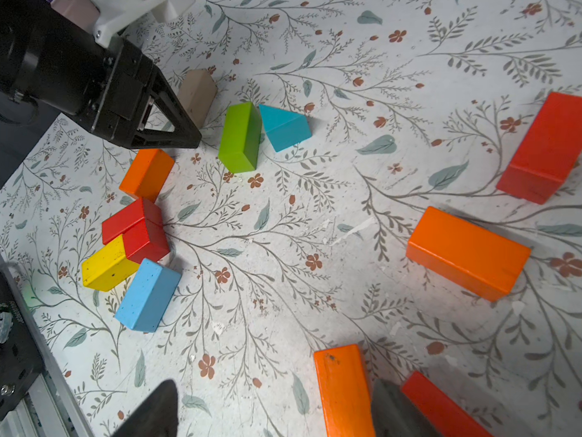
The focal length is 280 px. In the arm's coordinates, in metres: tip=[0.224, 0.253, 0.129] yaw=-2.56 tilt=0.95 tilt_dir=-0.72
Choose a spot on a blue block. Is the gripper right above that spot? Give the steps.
Blue block: at (149, 294)
Where the gripper would land: (329, 388)
Gap right in the image ≈ -0.159 m
Gap up in the image ≈ 0.067 m
Image right, in the arm's axes = (cos(yaw), sin(yaw)) = (cos(-2.56), sin(-2.56)) = (-0.836, -0.549)
Image up, in the arm's axes = (-sin(yaw), cos(yaw)) = (0.549, -0.836)
Move = gap right · image right + gap up · image up = -0.159 · (-0.836, -0.549) + 0.067 · (0.549, -0.836) = (0.170, 0.031) m
Goal = tip + move = (0.224, 0.253) + (0.170, 0.031) = (0.394, 0.284) m
Distance to move = √(0.170² + 0.031²) = 0.173 m
Lined up (within 0.02 m)? 0.173 ≥ 0.02, so no
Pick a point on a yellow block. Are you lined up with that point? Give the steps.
Yellow block: at (108, 268)
Where the gripper would land: (329, 388)
Gap right in the image ≈ -0.219 m
Gap up in the image ≈ 0.096 m
Image right, in the arm's axes = (cos(yaw), sin(yaw)) = (cos(-2.56), sin(-2.56)) = (-0.836, -0.549)
Image up, in the arm's axes = (-sin(yaw), cos(yaw)) = (0.549, -0.836)
Move = gap right · image right + gap up · image up = -0.219 · (-0.836, -0.549) + 0.096 · (0.549, -0.836) = (0.236, 0.040) m
Goal = tip + move = (0.224, 0.253) + (0.236, 0.040) = (0.460, 0.293) m
Distance to move = √(0.236² + 0.040²) = 0.239 m
Lined up (within 0.02 m)? 0.239 ≥ 0.02, so no
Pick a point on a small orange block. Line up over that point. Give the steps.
Small orange block: at (152, 165)
Where the gripper would land: (329, 388)
Gap right in the image ≈ -0.189 m
Gap up in the image ≈ 0.208 m
Image right, in the arm's axes = (cos(yaw), sin(yaw)) = (cos(-2.56), sin(-2.56)) = (-0.836, -0.549)
Image up, in the arm's axes = (-sin(yaw), cos(yaw)) = (0.549, -0.836)
Move = gap right · image right + gap up · image up = -0.189 · (-0.836, -0.549) + 0.208 · (0.549, -0.836) = (0.272, -0.070) m
Goal = tip + move = (0.224, 0.253) + (0.272, -0.070) = (0.496, 0.183) m
Distance to move = √(0.272² + (-0.070)²) = 0.281 m
Lined up before the move (within 0.02 m)? 0.281 ≥ 0.02, so no
